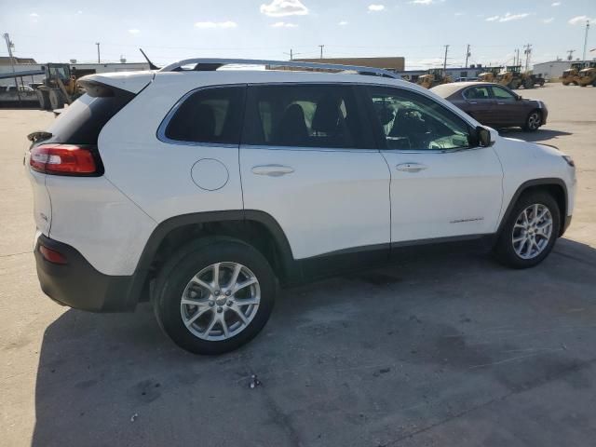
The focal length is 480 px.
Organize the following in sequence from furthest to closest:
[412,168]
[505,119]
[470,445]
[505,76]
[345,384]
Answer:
[505,76]
[505,119]
[412,168]
[345,384]
[470,445]

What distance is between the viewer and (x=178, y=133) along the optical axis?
9.73 ft

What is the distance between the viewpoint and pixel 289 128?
3.35 m

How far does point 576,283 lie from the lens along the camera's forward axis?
427 cm

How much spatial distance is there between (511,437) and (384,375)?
0.78 metres

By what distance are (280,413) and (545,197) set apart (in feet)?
10.8

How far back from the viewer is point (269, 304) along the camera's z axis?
3318 mm

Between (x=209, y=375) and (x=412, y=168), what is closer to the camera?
(x=209, y=375)

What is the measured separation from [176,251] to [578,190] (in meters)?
6.88

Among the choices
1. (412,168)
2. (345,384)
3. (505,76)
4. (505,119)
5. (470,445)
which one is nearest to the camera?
(470,445)

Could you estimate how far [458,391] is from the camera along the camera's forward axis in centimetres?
279

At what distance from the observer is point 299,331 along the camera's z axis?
138 inches

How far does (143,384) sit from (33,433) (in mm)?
621

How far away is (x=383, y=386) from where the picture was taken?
2.85m

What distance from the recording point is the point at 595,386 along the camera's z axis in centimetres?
282

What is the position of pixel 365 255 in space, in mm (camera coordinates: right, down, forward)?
(519, 247, 3658)

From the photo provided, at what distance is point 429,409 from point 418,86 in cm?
253

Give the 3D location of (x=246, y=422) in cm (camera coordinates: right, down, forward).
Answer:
(-28, 108, 258)

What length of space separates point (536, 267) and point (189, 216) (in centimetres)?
347

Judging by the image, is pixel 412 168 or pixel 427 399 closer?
pixel 427 399

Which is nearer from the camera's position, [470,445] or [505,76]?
[470,445]

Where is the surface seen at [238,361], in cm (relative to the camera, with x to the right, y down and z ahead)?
(-39, 91, 314)

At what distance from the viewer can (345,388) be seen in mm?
2830
